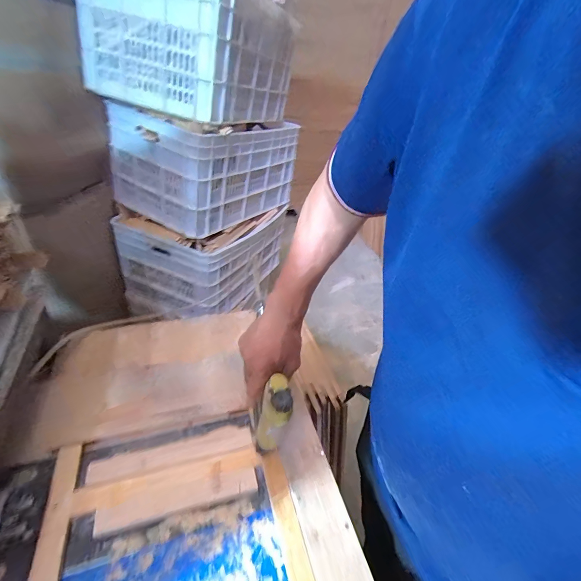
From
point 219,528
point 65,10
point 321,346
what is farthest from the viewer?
point 321,346

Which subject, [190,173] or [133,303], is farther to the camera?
[133,303]

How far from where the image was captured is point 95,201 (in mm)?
996

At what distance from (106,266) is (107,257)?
0.031 meters

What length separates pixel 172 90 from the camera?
0.823m

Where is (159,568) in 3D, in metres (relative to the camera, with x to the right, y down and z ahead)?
(-0.154, 0.325, 0.379)

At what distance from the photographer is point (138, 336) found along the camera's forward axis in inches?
27.33

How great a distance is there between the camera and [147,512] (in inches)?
16.14

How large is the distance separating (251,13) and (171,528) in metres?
1.113

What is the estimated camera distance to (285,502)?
0.438 m

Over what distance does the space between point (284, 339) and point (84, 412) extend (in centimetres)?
35.0

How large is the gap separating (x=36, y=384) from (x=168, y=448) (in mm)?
275

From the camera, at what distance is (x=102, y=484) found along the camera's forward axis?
16.68 inches

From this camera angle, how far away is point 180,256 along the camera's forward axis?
1013 millimetres

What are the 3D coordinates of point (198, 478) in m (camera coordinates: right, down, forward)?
(-0.127, 0.260, 0.447)

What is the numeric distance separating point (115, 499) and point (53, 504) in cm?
7.4

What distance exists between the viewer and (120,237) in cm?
109.1

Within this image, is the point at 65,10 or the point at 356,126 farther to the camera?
the point at 65,10

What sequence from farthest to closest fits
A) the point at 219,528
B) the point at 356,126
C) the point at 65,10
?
1. the point at 65,10
2. the point at 219,528
3. the point at 356,126

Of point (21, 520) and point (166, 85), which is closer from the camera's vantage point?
point (21, 520)

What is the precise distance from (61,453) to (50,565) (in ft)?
0.425

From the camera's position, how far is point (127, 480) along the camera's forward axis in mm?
431

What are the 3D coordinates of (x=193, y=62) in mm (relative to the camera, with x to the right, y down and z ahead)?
(-235, -556, 788)
